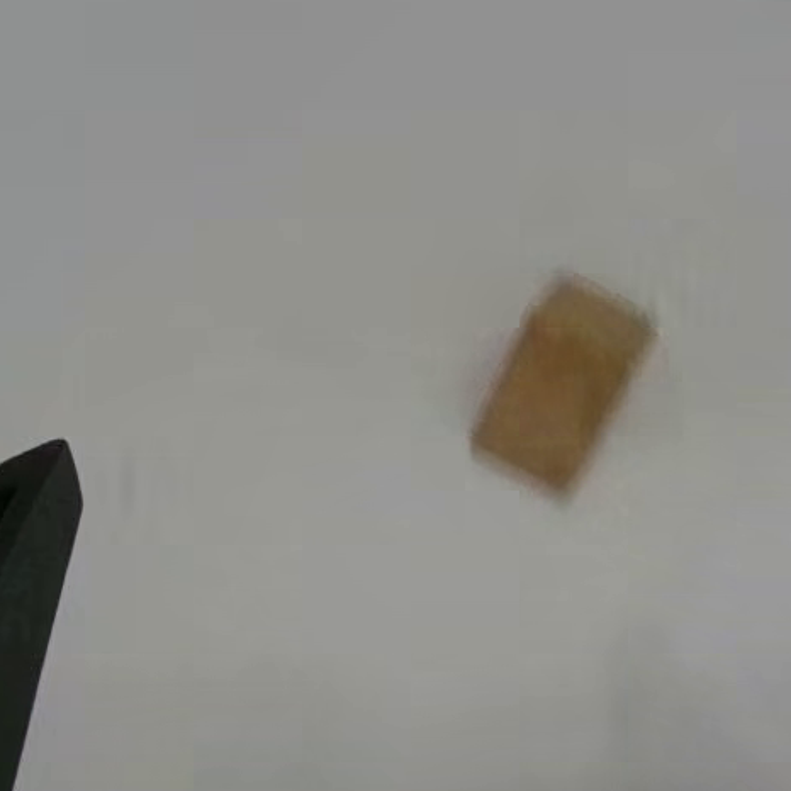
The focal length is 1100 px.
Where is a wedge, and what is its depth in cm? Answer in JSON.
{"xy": [562, 384], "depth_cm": 22.9}
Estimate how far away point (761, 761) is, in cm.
23.2
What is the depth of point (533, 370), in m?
0.23
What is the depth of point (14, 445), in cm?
24.3
